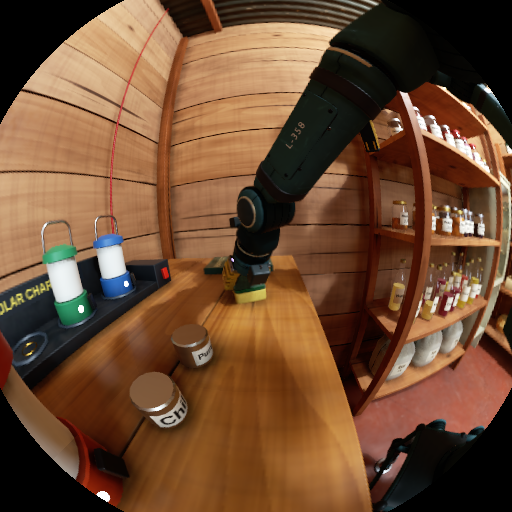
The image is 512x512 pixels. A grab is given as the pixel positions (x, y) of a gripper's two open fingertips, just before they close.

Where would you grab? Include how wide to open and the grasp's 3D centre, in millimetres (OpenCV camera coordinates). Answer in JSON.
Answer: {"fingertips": [[137, 422], [190, 390]], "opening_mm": 70, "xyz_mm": [-87, 144, 104]}

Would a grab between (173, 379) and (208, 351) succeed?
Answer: No

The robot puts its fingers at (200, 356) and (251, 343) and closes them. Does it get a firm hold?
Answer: No

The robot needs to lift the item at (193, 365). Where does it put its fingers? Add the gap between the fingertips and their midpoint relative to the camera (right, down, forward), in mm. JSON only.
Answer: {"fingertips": [[170, 357], [219, 345]], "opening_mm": 68, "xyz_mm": [-79, 124, 190]}

